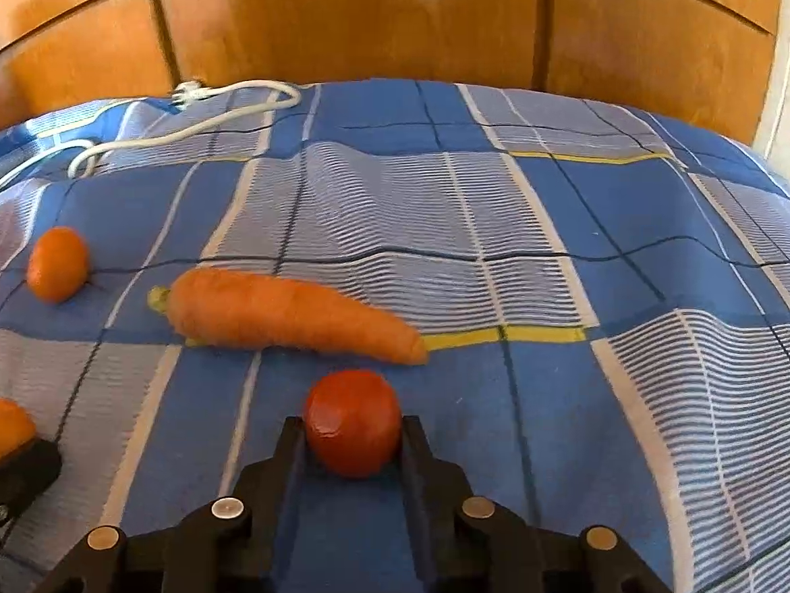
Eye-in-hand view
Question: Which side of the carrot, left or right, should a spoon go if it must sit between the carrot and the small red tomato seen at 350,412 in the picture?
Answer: Right.

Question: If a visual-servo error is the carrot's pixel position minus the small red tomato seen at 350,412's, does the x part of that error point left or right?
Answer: Left.

